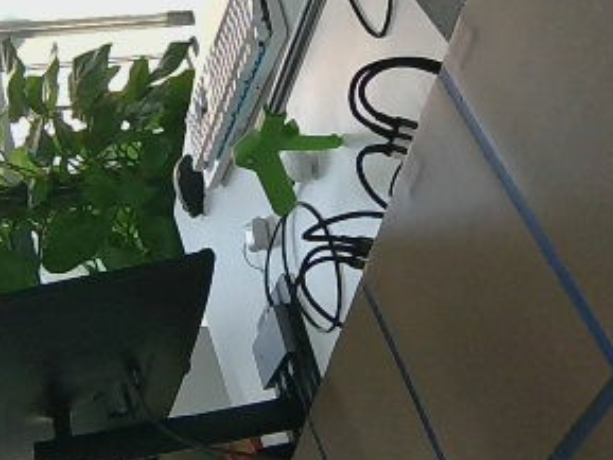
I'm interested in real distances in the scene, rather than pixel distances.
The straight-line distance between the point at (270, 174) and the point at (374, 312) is 9.7 in.
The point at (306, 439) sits 40.9 in from the camera.
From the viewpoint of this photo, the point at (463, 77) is 24.9 in away.
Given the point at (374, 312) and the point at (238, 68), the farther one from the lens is the point at (238, 68).
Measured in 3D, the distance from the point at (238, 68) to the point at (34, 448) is 20.0 in.
